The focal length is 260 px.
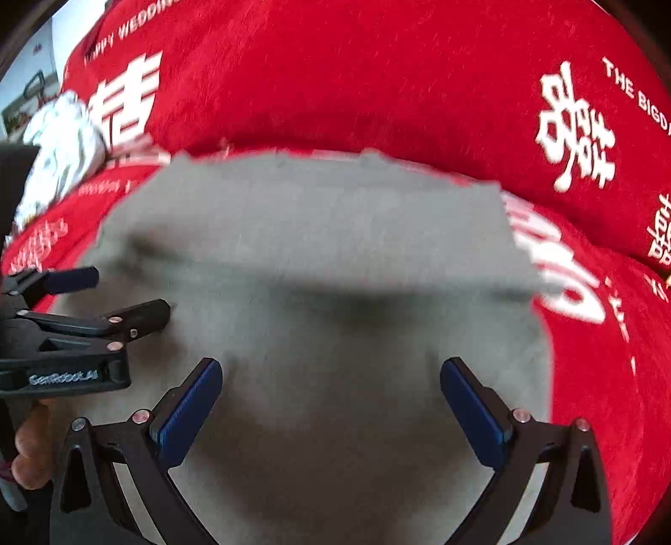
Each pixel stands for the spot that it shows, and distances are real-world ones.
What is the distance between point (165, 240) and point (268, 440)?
0.163 metres

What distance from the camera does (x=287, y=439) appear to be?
100 mm

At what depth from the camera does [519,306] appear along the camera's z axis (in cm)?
13.9

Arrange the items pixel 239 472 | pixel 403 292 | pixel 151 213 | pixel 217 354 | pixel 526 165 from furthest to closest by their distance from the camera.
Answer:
pixel 526 165, pixel 151 213, pixel 403 292, pixel 217 354, pixel 239 472

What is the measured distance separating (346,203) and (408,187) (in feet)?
0.283

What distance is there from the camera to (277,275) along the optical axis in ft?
0.511

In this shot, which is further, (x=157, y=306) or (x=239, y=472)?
(x=157, y=306)

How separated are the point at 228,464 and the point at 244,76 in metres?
0.426

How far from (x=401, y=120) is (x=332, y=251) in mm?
229

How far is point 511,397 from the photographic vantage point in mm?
107

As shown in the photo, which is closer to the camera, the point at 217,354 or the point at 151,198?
the point at 217,354

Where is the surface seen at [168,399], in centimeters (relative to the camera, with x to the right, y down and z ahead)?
(-5.9, 4.4, 7.0)

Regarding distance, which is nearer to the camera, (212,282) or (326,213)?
(212,282)

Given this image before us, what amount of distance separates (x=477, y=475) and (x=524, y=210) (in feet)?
1.105

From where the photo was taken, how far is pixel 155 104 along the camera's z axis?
1.122ft

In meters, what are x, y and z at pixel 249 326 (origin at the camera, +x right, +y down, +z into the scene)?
(-0.049, 0.030, 0.139)

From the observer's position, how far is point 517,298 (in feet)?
0.467

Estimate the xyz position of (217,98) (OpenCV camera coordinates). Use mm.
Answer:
(-177, -269, 302)

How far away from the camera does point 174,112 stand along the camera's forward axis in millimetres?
327

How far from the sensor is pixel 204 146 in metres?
0.387

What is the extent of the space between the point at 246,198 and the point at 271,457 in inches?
8.12

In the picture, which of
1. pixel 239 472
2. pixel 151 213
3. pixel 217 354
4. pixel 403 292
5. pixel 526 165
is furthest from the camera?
pixel 526 165

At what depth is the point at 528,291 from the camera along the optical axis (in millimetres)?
144
